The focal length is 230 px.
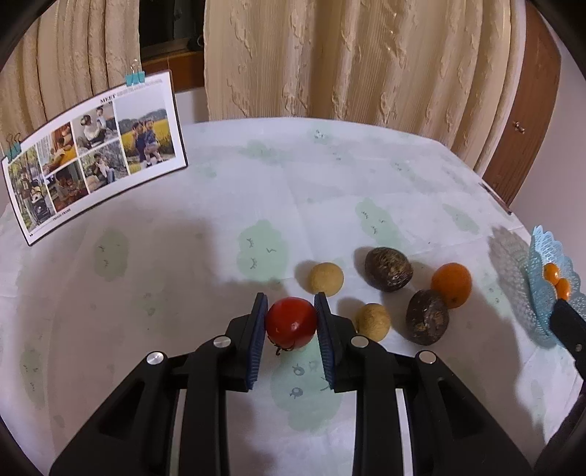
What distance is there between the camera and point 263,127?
1.122 feet

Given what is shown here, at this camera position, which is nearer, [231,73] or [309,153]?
[309,153]

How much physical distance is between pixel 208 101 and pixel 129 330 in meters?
0.525

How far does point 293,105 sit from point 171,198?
0.406 m

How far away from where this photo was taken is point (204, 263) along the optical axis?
176 millimetres

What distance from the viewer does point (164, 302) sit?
148 mm

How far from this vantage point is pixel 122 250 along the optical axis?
0.174 metres

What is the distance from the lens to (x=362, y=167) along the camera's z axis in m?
0.300

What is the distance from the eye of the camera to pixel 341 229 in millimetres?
213

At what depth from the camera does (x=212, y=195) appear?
23.5 centimetres

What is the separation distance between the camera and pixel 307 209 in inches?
8.97

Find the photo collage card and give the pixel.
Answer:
[93,153]

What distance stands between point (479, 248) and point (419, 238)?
0.106 metres

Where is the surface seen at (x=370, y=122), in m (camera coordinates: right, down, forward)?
(0.245, -0.366, 0.594)

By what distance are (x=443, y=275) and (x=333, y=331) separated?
0.125 meters

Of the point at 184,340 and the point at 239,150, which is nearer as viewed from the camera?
the point at 184,340

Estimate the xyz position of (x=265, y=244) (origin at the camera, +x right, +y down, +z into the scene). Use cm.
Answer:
(-2.2, 0.2, 19.4)

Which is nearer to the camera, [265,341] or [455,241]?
[265,341]
